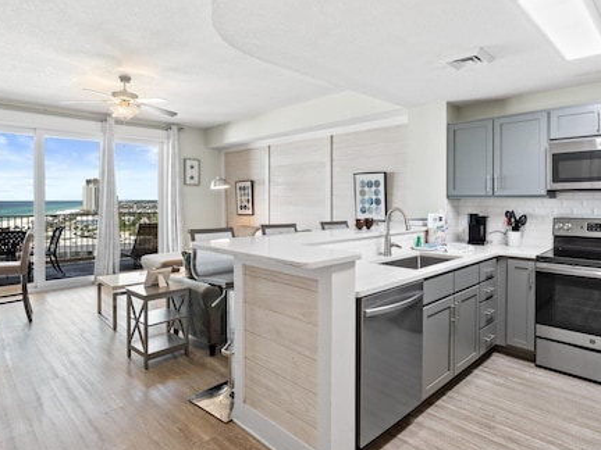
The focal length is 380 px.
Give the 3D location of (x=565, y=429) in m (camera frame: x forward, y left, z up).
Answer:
(2.27, -1.56, -1.20)

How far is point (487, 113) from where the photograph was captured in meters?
3.99

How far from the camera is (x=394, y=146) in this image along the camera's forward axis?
15.9 ft

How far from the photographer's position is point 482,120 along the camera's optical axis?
3.74 meters

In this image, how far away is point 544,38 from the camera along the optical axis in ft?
7.85

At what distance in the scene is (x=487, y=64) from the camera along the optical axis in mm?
2904

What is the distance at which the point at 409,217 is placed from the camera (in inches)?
176

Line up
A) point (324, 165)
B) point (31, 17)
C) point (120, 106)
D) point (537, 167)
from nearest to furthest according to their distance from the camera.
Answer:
point (31, 17) < point (537, 167) < point (120, 106) < point (324, 165)

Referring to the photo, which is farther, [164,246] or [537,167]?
[164,246]

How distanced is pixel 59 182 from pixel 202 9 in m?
4.51

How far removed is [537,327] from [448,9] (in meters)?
2.51

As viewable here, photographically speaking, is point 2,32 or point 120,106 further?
point 120,106

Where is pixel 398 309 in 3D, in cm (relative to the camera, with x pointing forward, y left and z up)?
(212, -55, -46)

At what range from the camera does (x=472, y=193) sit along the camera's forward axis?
3856 millimetres

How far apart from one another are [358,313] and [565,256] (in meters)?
2.18

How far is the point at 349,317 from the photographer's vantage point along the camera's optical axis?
185cm

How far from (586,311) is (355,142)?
11.0ft

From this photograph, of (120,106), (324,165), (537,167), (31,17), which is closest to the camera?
(31,17)

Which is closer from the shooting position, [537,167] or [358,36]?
[358,36]

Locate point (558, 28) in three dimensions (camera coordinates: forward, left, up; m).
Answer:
(2.28, -1.61, 1.23)

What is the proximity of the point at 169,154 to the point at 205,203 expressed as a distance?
117cm

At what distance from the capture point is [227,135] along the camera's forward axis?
23.0 feet

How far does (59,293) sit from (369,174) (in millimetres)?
4744
